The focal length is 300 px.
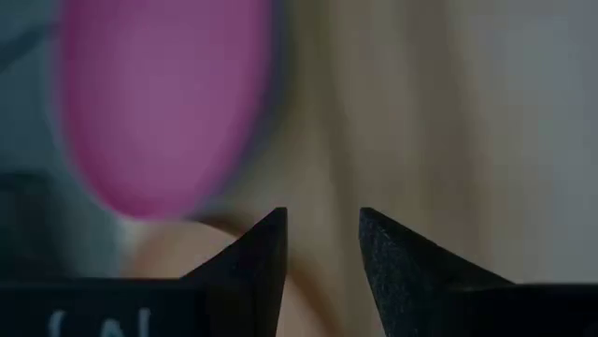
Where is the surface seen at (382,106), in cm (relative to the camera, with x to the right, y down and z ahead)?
(5.1, -4.1, 19.0)

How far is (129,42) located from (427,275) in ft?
0.789

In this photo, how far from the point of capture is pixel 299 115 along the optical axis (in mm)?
167

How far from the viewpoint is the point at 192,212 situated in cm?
21.0

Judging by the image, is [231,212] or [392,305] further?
[231,212]

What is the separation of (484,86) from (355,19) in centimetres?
8.9

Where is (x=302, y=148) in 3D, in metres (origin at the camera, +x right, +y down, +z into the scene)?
(0.001, -0.013, 0.167)

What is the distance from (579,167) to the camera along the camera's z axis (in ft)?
0.488

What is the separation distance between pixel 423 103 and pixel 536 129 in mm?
58

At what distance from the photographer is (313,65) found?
0.168 metres

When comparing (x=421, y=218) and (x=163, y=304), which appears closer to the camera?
(x=163, y=304)

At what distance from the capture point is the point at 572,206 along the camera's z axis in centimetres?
15.1

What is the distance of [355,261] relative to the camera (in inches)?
7.93

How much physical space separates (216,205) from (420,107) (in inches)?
5.54

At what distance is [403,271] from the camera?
0.238 ft

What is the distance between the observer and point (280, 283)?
89 mm

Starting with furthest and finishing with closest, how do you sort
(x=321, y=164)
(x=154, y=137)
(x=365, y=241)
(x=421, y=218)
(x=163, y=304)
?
(x=154, y=137) > (x=421, y=218) > (x=321, y=164) > (x=365, y=241) > (x=163, y=304)

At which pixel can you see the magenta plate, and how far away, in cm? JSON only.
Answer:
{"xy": [160, 103], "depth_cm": 20.5}
